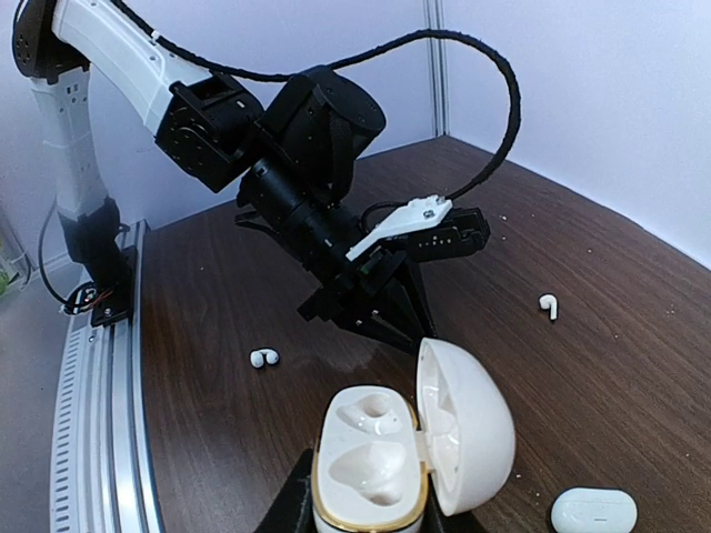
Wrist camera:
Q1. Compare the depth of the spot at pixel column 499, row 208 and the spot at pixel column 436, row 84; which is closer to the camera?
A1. The spot at pixel column 499, row 208.

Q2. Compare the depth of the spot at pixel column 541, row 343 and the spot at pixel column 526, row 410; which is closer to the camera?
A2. The spot at pixel column 526, row 410.

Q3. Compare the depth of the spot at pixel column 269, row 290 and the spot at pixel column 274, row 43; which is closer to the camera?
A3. The spot at pixel column 269, row 290.

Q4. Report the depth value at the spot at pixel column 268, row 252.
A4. 529 mm.

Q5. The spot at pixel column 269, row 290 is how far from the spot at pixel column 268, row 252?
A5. 86 mm.

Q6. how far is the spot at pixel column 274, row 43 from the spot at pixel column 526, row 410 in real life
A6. 719 mm.

